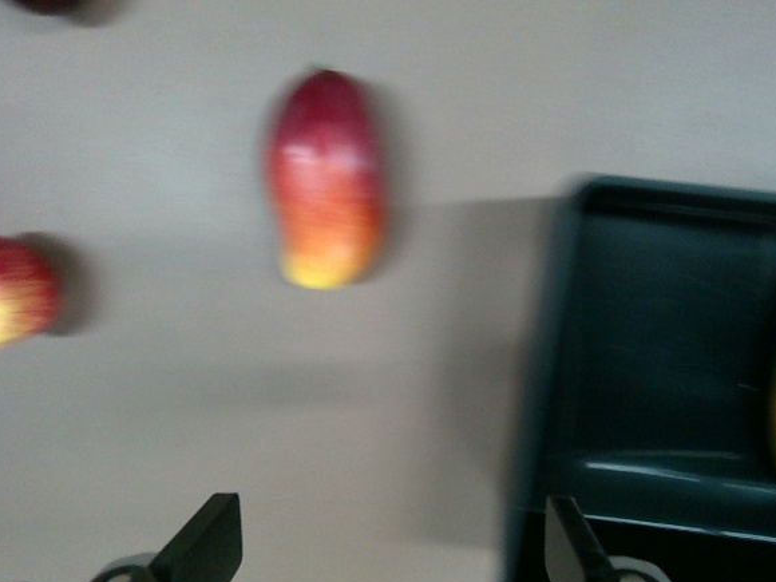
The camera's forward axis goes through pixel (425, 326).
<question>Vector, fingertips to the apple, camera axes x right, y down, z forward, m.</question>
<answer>-0.235, -0.086, 0.146</answer>
